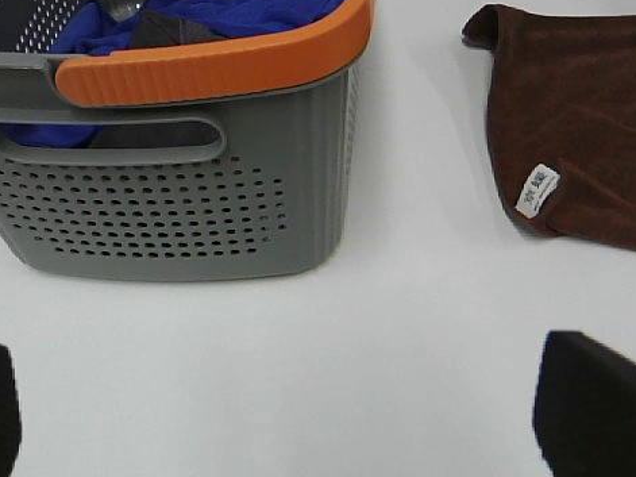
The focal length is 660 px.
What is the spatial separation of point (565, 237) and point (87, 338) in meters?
0.32

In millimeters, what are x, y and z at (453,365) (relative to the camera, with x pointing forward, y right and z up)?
(398, 78, -73)

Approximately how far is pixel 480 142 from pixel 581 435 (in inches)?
16.76

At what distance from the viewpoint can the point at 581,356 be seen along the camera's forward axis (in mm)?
110

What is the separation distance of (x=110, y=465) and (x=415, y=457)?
16.4 cm

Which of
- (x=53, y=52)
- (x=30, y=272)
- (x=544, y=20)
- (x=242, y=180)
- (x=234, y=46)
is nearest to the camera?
(x=234, y=46)

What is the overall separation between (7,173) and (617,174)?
0.40 metres

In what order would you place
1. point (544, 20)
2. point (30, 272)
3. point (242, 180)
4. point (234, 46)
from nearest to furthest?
point (234, 46) → point (242, 180) → point (30, 272) → point (544, 20)

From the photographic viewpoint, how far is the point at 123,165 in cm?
33.8

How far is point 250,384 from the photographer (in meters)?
0.39

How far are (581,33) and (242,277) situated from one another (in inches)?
14.76

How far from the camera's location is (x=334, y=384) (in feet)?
1.28

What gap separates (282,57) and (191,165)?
0.281 ft

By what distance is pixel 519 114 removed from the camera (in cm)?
53.0

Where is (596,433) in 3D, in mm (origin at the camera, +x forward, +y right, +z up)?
(107, 42, -29)

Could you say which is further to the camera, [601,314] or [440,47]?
[440,47]

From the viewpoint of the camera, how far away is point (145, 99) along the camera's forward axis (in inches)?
11.58

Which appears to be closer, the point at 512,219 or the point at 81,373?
the point at 81,373

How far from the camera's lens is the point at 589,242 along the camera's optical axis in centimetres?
45.2

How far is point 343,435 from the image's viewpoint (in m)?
0.37

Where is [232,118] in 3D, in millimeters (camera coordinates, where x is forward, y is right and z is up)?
(316, -41, 58)

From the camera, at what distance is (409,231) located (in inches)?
18.17

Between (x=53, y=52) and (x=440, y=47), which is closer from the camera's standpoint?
(x=53, y=52)
